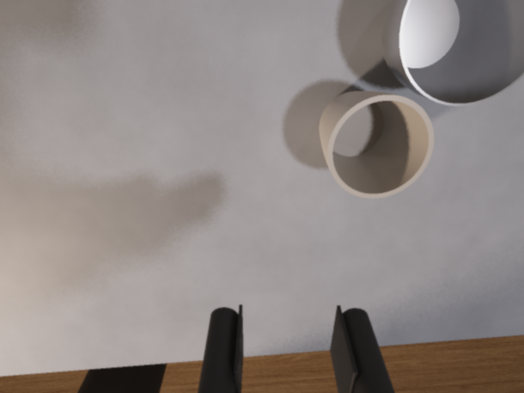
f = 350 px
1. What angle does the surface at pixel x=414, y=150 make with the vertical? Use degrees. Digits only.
4
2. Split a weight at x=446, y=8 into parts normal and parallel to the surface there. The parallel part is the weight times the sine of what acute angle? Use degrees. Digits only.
0
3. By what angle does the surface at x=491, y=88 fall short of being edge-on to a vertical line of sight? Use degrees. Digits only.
1
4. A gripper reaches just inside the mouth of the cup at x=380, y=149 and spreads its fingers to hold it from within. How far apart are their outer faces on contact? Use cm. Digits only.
5.3
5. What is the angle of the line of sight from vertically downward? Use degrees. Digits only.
24
